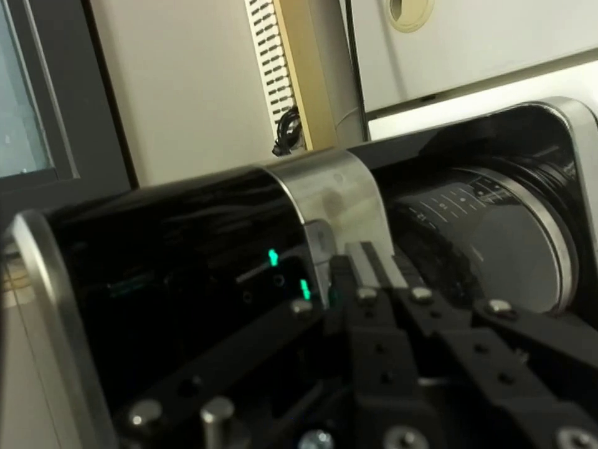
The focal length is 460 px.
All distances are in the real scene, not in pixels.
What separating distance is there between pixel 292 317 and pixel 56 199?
42.6 cm

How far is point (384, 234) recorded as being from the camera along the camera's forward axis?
194mm

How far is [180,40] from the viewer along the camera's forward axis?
0.54m

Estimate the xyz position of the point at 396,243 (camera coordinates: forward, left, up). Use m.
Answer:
(0.277, -0.059, -0.011)

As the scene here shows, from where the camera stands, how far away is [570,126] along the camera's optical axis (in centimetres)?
29.6

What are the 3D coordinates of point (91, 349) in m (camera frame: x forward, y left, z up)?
(0.130, 0.060, -0.036)

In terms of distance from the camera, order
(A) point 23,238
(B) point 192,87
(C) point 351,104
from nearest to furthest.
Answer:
(A) point 23,238
(B) point 192,87
(C) point 351,104

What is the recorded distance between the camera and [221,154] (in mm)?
569

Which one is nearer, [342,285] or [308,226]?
[342,285]

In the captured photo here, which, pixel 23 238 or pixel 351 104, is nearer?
pixel 23 238

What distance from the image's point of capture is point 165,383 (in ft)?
0.30

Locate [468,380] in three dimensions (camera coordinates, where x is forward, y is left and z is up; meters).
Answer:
(0.093, -0.034, -0.031)

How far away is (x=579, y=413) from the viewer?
7.8 centimetres

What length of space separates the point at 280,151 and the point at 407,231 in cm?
32.2

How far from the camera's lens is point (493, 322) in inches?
4.65

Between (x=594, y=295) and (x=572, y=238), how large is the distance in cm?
4.0

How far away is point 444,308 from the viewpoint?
125mm

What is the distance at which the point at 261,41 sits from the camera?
22.73 inches

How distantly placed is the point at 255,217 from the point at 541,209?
0.21 meters

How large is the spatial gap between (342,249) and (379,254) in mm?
20

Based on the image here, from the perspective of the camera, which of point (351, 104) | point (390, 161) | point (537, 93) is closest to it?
point (390, 161)

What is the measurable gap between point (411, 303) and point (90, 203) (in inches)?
4.31

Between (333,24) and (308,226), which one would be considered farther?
(333,24)
